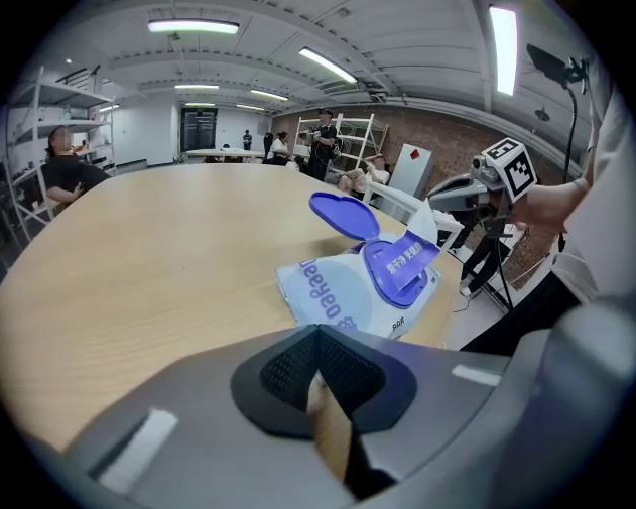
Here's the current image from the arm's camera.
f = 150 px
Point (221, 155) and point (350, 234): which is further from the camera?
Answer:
point (221, 155)
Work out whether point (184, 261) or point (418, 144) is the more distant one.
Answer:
point (418, 144)
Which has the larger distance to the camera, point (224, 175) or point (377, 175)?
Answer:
point (377, 175)
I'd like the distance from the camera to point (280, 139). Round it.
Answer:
approx. 3.0 meters
